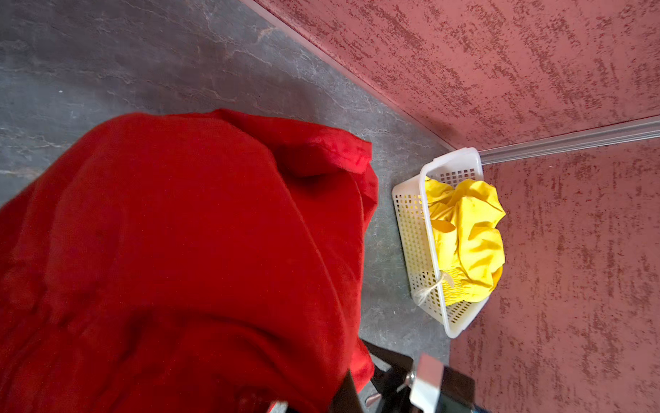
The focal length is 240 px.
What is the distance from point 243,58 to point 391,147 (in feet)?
1.158

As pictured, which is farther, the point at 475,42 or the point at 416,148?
the point at 416,148

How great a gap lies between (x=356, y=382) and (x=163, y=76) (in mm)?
392

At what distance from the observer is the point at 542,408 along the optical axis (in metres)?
0.588

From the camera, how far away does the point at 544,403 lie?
58.7 cm

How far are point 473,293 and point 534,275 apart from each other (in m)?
0.245

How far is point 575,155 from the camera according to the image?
635 millimetres

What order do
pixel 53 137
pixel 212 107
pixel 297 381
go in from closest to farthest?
1. pixel 297 381
2. pixel 53 137
3. pixel 212 107

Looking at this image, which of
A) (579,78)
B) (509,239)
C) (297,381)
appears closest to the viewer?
(297,381)

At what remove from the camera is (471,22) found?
0.375 m

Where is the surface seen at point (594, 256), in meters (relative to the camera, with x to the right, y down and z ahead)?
(0.608, 0.107, 0.574)

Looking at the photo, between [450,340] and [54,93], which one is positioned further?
[450,340]

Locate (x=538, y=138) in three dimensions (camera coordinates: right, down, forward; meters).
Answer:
(0.561, -0.171, 0.671)

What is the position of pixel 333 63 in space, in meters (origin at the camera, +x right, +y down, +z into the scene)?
(0.006, -0.260, 0.474)

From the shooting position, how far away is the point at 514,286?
0.675 metres

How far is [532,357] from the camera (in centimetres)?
61.9

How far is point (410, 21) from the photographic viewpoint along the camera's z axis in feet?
1.280

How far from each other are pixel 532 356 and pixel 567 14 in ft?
2.242

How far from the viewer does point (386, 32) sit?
41.6 cm

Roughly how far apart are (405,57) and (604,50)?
297mm

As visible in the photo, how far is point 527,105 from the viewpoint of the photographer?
21.37 inches

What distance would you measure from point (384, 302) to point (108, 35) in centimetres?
60.3

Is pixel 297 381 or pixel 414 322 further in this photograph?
pixel 414 322
